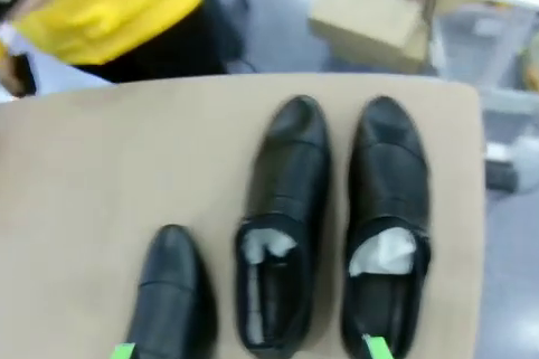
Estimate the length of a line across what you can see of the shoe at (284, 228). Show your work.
Real size ~ 7.2 cm
Opposite edges: (241, 222), (320, 233)
Apparent size = sqrt((320 - 241)**2 + (233 - 222)**2) = 80 px
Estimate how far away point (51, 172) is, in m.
0.53
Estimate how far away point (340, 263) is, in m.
0.41
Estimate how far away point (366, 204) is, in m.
0.34
